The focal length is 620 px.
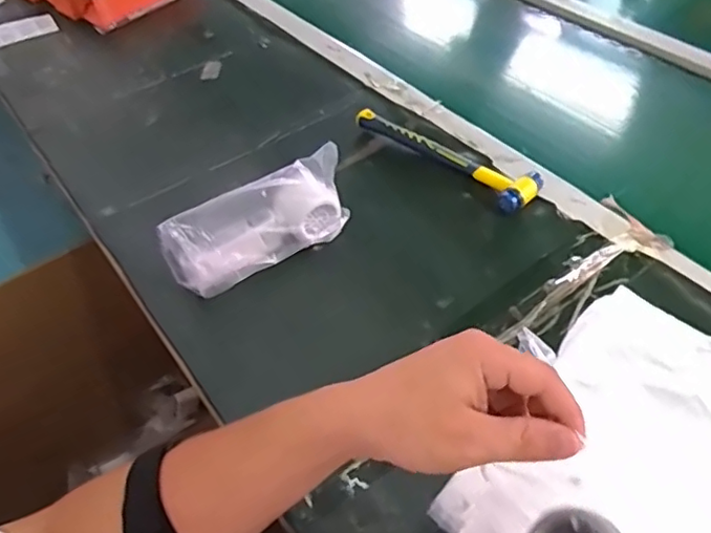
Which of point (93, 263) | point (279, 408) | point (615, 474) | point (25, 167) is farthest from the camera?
point (25, 167)

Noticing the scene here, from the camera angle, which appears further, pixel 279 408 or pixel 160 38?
pixel 160 38

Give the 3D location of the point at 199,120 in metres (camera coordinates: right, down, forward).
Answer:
(-0.229, -0.215, 0.926)

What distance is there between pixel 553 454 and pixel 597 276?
1.006 feet

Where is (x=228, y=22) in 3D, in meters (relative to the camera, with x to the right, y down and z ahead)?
(-0.201, -0.386, 0.998)

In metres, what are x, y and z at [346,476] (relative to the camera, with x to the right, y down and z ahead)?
(-0.007, 0.164, 0.484)

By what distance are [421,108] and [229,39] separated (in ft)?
1.139

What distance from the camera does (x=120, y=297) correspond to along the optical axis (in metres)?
0.929

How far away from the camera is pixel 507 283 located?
60.5cm

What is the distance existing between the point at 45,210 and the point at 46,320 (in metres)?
1.150

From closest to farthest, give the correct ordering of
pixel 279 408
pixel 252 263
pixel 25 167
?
1. pixel 279 408
2. pixel 252 263
3. pixel 25 167

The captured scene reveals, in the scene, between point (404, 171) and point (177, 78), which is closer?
point (404, 171)

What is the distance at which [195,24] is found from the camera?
1.020 m

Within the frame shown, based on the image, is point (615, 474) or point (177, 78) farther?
point (177, 78)

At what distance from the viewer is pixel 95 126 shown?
0.885 m

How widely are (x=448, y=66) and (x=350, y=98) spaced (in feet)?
5.707

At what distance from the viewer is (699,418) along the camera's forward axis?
1.402 feet

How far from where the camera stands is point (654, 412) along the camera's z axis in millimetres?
433

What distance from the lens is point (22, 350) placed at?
89.3 centimetres

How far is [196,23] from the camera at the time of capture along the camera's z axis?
1.020 meters

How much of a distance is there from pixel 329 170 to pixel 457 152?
16.9cm

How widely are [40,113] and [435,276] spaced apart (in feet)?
2.018

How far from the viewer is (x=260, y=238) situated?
0.624 metres
